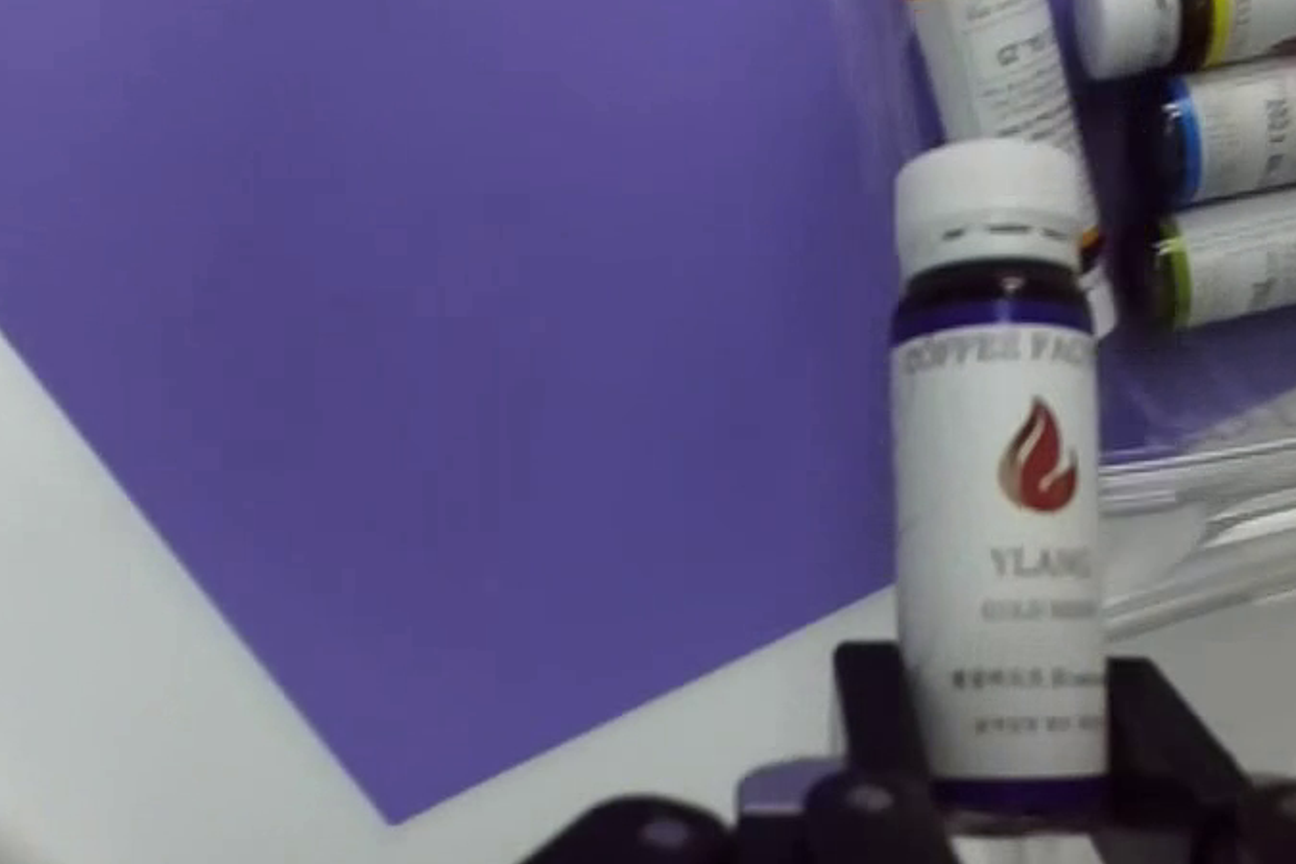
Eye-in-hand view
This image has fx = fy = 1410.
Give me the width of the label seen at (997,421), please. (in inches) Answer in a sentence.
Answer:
Side to side, the width of the label seen at (997,421) is about 0.9 in.
